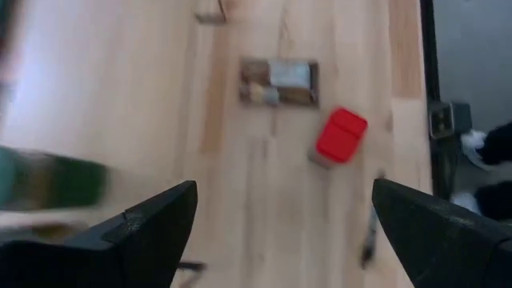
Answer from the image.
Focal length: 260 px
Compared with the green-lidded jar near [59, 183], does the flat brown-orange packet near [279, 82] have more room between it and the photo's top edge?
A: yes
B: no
B
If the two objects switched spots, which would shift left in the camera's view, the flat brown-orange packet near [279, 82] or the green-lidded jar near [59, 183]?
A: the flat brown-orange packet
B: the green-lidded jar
A
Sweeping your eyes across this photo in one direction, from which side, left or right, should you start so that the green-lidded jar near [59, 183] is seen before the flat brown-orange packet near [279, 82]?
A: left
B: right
A
